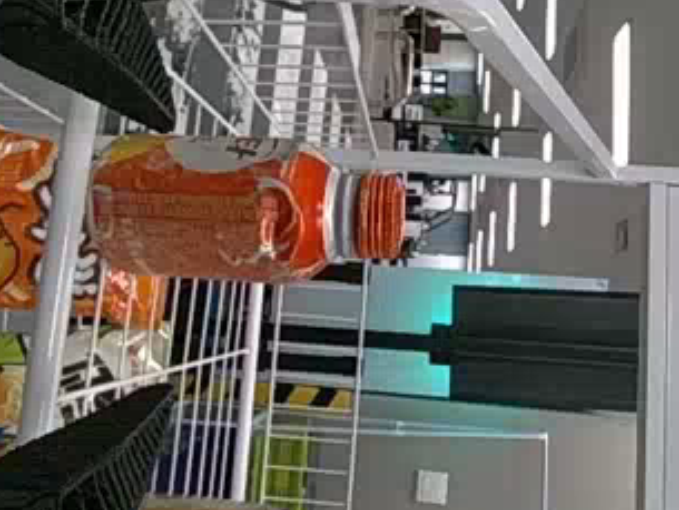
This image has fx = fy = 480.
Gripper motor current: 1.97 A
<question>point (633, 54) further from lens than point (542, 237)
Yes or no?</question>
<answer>No.</answer>
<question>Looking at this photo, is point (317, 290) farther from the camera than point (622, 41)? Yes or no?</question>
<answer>No.</answer>
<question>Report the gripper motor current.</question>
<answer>The gripper motor current is 1.97 A.</answer>
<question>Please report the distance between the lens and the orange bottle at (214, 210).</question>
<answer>0.19 metres.</answer>
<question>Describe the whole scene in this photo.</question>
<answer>The photo appears rotated on its side and shows a bottle with a ridged cap by a white wire rack, with black ridged gripper fingers at the left edge. Colourful snack packets are near the bottle. Behind the rack is an indoor space with ceiling lights, a large dark screen-like panel and pale walls.</answer>
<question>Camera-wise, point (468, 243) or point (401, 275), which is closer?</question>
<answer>Point (401, 275).</answer>
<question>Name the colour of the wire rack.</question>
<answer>White</answer>
